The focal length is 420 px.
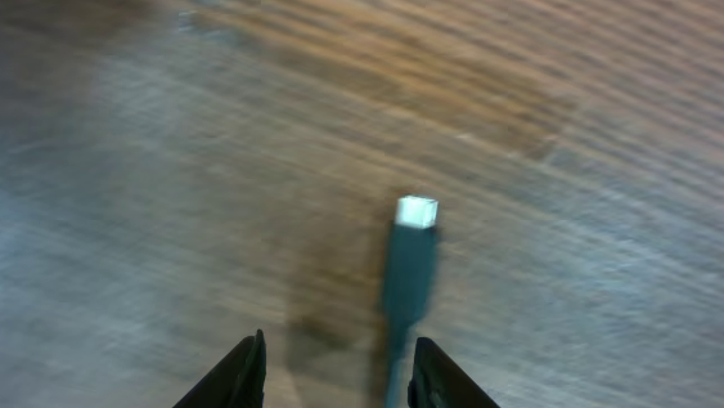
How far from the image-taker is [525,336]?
114 millimetres

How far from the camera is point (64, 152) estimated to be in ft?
0.315

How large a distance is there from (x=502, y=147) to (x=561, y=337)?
2.17 inches

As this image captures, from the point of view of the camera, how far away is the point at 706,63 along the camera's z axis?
3.99 inches

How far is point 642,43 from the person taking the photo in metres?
0.099

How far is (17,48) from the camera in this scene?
9.0cm

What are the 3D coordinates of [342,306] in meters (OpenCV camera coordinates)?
(-0.005, 0.027, 0.109)

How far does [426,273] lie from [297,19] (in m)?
0.068

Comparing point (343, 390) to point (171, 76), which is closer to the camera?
point (171, 76)

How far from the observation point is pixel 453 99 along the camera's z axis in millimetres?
99

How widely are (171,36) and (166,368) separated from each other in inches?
3.35

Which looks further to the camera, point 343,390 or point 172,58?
point 343,390

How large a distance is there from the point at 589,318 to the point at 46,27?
0.152 meters

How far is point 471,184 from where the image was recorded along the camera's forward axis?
10.4 cm

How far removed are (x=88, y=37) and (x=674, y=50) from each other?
13.5 centimetres

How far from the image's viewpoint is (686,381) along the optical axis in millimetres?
121

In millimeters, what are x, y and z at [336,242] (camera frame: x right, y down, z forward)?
(-7, 10, 105)

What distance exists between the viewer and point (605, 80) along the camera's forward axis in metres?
0.101

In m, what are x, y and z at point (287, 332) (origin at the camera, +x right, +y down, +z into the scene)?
(-0.020, 0.034, 0.110)

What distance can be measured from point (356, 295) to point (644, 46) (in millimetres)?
90
